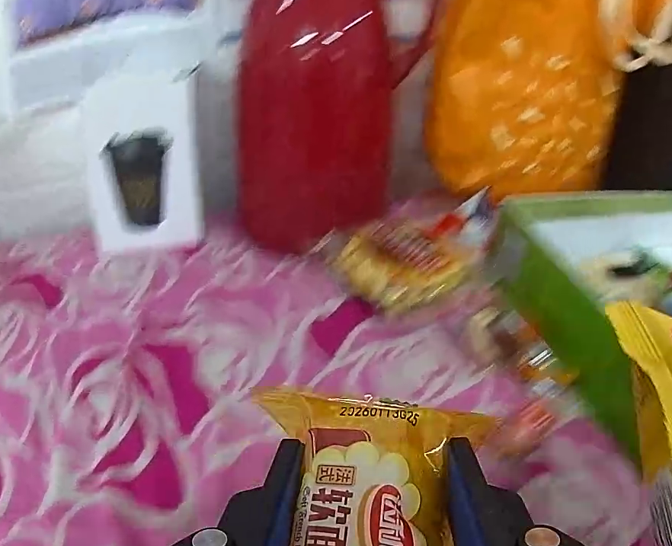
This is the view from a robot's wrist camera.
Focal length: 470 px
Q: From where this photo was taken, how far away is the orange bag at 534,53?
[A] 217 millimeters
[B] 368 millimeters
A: B
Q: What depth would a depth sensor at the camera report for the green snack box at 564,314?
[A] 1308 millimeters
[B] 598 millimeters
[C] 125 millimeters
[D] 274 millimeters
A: D
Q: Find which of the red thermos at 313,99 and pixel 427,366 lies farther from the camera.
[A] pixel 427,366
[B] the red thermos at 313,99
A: B
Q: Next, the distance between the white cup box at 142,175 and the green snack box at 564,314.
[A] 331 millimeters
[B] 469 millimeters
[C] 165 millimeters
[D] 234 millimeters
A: A
